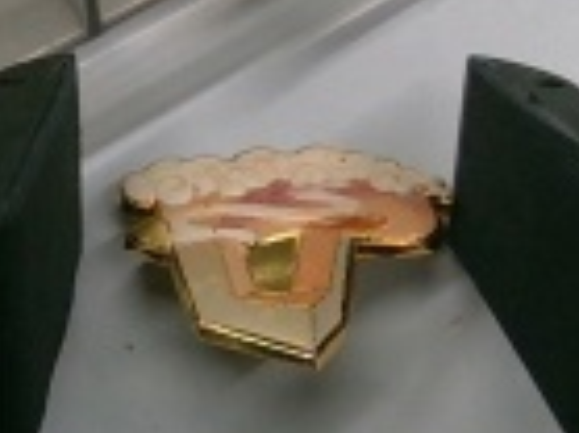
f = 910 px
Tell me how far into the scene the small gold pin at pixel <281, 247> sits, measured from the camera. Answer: 0.092 m
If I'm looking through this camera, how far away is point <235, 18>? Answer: 0.119 m
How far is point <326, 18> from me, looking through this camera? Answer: 0.121 m
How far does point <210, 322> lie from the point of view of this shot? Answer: 0.088 m
